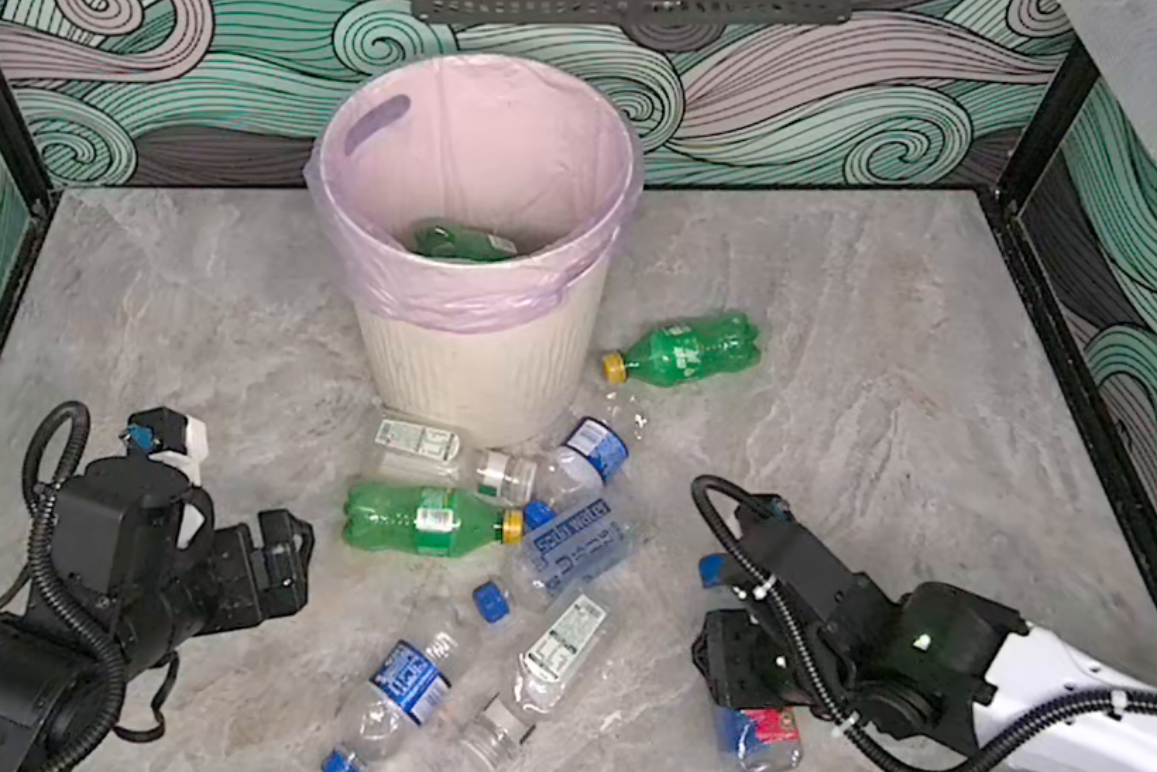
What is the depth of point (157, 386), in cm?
106.6
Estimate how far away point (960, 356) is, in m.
1.085
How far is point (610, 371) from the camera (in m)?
1.029
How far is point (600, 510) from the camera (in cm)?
90.6
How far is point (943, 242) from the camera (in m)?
1.190
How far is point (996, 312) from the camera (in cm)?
112.8
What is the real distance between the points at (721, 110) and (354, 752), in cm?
78.6
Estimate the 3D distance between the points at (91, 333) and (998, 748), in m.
0.906
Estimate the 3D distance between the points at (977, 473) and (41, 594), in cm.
84.7
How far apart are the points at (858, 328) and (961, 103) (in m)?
0.306
